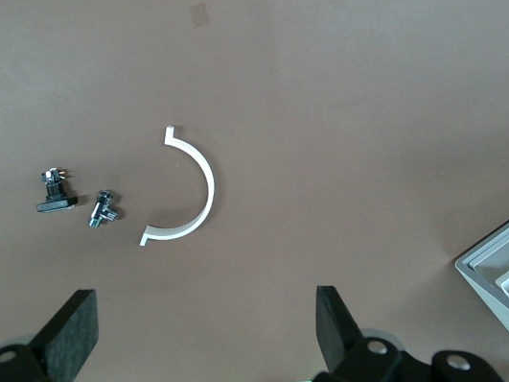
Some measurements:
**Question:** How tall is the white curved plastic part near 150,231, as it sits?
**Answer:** 0.7 in

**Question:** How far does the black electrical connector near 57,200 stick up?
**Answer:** 1.0 in

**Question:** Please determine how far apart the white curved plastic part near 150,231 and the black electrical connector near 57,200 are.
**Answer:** 5.8 in

